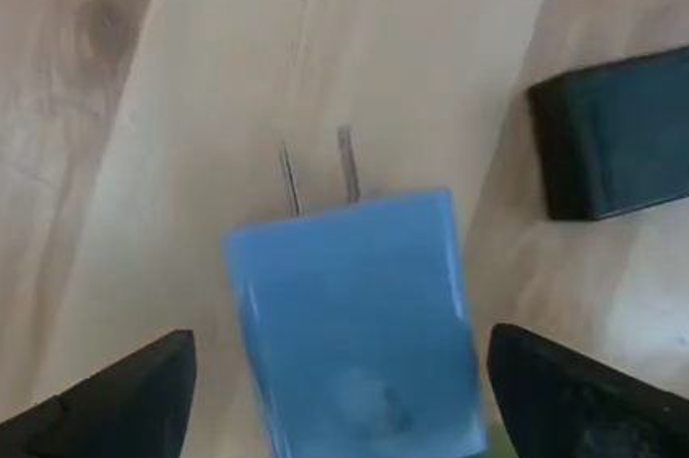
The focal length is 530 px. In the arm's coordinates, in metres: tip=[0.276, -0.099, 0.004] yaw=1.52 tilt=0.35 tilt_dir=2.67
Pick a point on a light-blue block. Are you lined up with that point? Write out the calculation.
Light-blue block: pixel (355, 345)
Where the gripper would land: (349, 352)
Offset right in the picture ~ -0.001 m
Offset up in the picture ~ 0.004 m
Picture right, in the arm's axes = (cos(yaw), sin(yaw)) = (cos(1.52), sin(1.52)) = (0.051, 0.999)
Picture up, in the arm's axes = (-sin(yaw), cos(yaw)) = (-0.999, 0.051)
Move = offset right * picture right + offset up * picture up = -0.001 * (0.051, 0.999) + 0.004 * (-0.999, 0.051) = (-0.004, -0.001) m
Goal = tip + move = (0.276, -0.099) + (-0.004, -0.001) = (0.272, -0.100) m
Distance to move = sqrt((-0.004)**2 + (-0.001)**2) = 0.004 m
Lined up (within 0.02 m)? 0.004 < 0.02, so yes
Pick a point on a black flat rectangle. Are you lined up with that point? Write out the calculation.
Black flat rectangle: pixel (670, 117)
Where the gripper would land: (349, 352)
Offset right in the picture ~ 0.073 m
Offset up in the picture ~ 0.051 m
Picture right, in the arm's axes = (cos(yaw), sin(yaw)) = (cos(1.52), sin(1.52)) = (0.051, 0.999)
Picture up, in the arm's axes = (-sin(yaw), cos(yaw)) = (-0.999, 0.051)
Move = offset right * picture right + offset up * picture up = 0.073 * (0.051, 0.999) + 0.051 * (-0.999, 0.051) = (-0.047, 0.076) m
Goal = tip + move = (0.276, -0.099) + (-0.047, 0.076) = (0.229, -0.023) m
Distance to move = sqrt((-0.047)**2 + 0.076**2) = 0.089 m
Lined up (within 0.02 m)? 0.089 >= 0.02, so no
